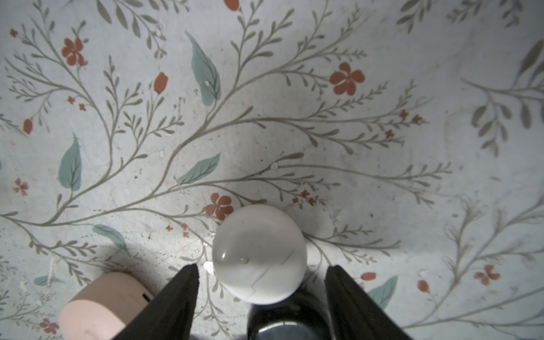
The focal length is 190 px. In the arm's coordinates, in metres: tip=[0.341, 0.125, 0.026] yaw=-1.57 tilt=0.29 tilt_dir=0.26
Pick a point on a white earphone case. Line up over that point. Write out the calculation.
White earphone case: at (258, 255)
Going straight down, the gripper lands at: (264, 275)
Offset right in the picture ≈ -0.003 m
Offset up in the picture ≈ 0.010 m
Picture right, in the arm's axes = (cos(yaw), sin(yaw)) = (cos(-1.57), sin(-1.57)) = (0.001, -1.000)
Picture up, in the arm's axes = (-sin(yaw), cos(yaw)) = (1.000, 0.001)
Move = offset right × picture right + offset up × picture up = -0.003 × (0.001, -1.000) + 0.010 × (1.000, 0.001) = (0.010, 0.003) m
New position = tip + move = (0.341, 0.125) + (0.010, 0.003) = (0.351, 0.128) m
Distance to move = √(0.010² + 0.003²) = 0.010 m
Lined up before the move (within 0.02 m)? 0.010 < 0.02, so yes
